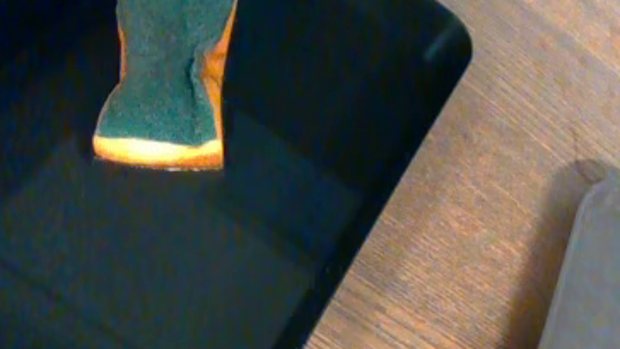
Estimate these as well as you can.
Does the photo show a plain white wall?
Nope

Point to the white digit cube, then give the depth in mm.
Can't see any white digit cube

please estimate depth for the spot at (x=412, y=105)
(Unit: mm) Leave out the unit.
326

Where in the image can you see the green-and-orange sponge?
(x=168, y=89)

